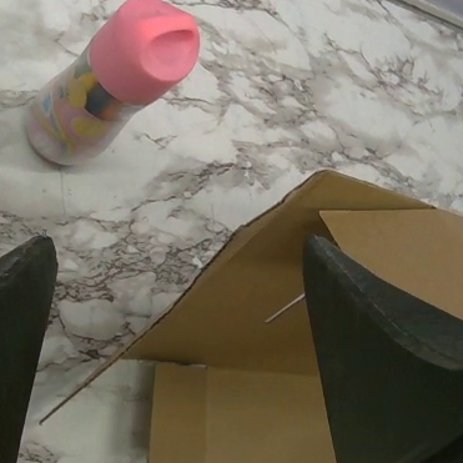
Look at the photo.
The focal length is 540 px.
width of the pink cap seen at x=145, y=43 more than 12 centimetres? True or false?
False.
quick one: does the box seen at x=236, y=409 move right or left to get to the pink cap seen at x=145, y=43?
Left.
The direction from the box seen at x=236, y=409 to the pink cap seen at x=145, y=43 in the image: down or up?
Up.
For the pink cap seen at x=145, y=43 to reach the box seen at x=236, y=409, which depth direction relative to the camera is needed: farther or closer?
Farther.
